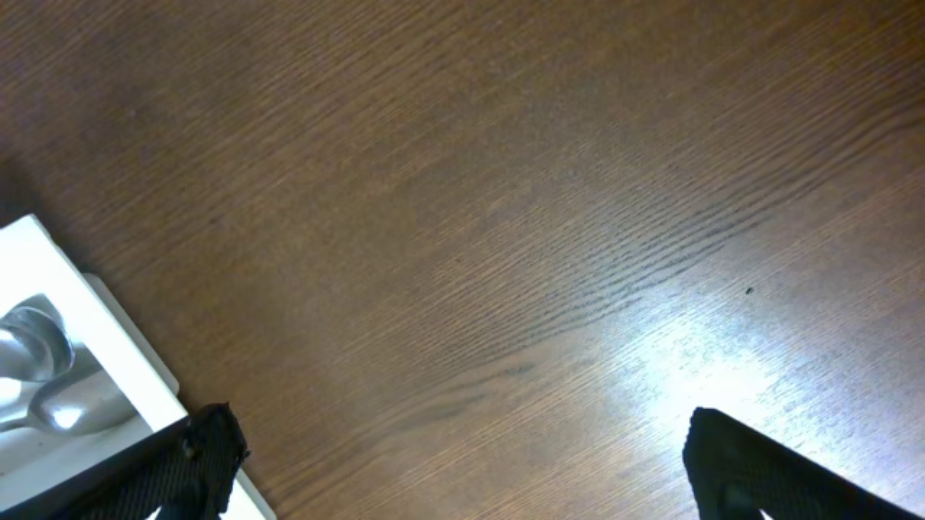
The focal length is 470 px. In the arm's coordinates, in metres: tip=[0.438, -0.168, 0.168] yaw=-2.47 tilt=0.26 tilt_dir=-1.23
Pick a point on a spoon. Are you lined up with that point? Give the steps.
Spoon: pixel (78, 405)
Going straight down, the gripper lands at: (433, 265)
Offset right in the image ≈ -0.190 m
Offset up in the image ≈ -0.071 m
Image right, in the arm's axes = (cos(yaw), sin(yaw)) = (cos(-2.47), sin(-2.47)) = (-0.783, -0.622)
Image up, in the arm's axes = (-sin(yaw), cos(yaw)) = (0.622, -0.783)
Move = offset right × image right + offset up × image up = -0.190 × (-0.783, -0.622) + (-0.071) × (0.622, -0.783) = (0.105, 0.174) m
Target = tip + move = (0.438, -0.168) + (0.105, 0.174) = (0.543, 0.006) m
Length of the move = √(0.105² + 0.174²) = 0.203 m
Lined up (within 0.02 m)? 0.203 ≥ 0.02, so no
